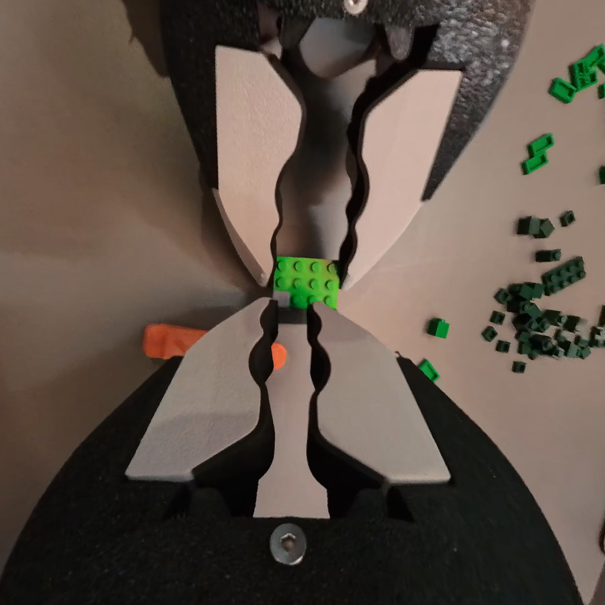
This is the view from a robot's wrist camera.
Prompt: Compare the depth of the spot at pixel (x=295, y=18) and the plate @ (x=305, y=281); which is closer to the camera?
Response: the spot at pixel (x=295, y=18)

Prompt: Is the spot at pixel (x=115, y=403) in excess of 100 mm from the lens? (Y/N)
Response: Y

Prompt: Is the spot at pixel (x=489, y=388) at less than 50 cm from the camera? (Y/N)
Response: Y

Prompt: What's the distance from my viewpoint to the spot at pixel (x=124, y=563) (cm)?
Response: approx. 4.3 cm

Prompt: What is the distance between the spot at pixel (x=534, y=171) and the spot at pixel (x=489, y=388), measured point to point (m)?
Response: approx. 0.144 m

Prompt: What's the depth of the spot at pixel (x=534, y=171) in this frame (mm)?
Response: approx. 211 mm

